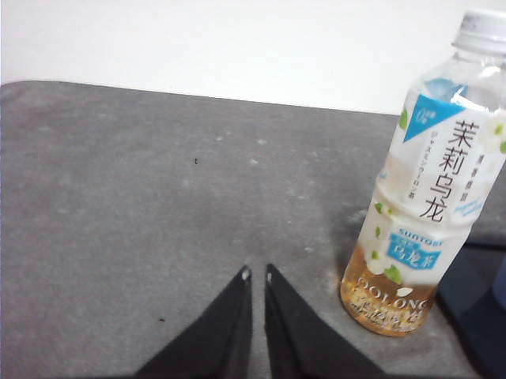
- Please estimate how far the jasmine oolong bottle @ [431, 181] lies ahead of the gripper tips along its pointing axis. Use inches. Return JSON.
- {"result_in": 3.4}
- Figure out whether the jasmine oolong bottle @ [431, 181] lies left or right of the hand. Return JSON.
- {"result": "right"}
